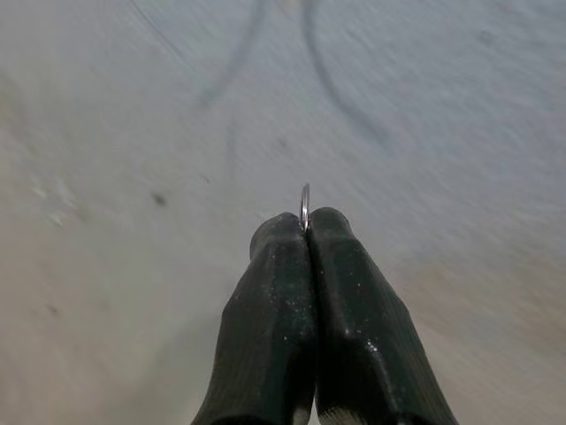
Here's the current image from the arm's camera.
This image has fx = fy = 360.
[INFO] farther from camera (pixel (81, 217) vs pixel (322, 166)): pixel (81, 217)
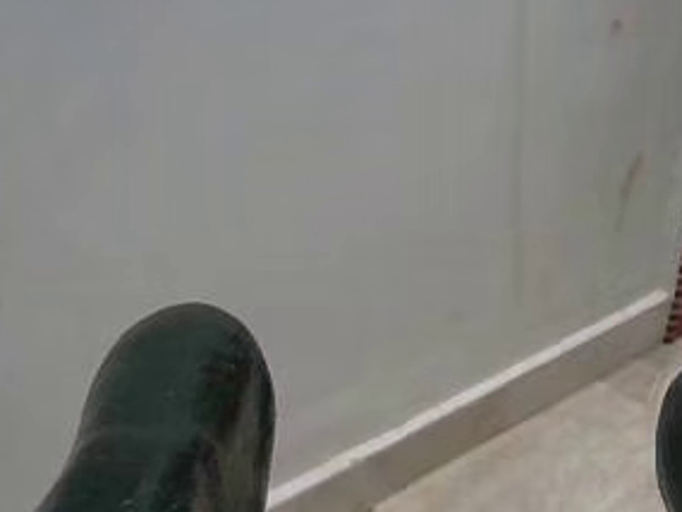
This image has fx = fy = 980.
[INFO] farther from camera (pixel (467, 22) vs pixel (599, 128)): pixel (599, 128)
